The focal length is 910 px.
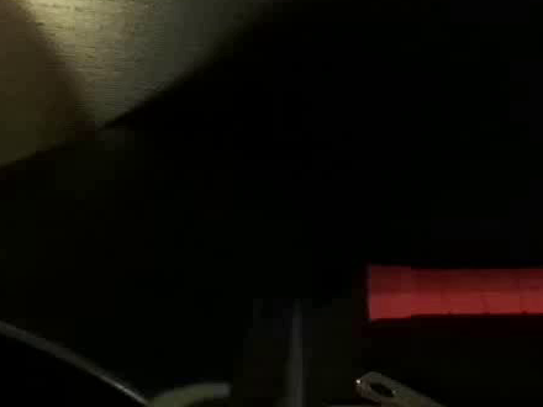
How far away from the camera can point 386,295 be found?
0.489 meters

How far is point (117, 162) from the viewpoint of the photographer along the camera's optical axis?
1.370 feet

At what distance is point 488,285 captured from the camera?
48.5 centimetres

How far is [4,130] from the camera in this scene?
530 mm

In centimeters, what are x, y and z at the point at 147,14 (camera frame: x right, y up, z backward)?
(-6.3, 9.9, -48.6)

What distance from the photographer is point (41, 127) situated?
525 millimetres

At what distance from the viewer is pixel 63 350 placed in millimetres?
214

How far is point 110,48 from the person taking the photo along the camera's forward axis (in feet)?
1.634

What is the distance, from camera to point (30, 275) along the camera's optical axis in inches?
9.85

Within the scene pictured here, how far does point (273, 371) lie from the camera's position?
0.420 ft
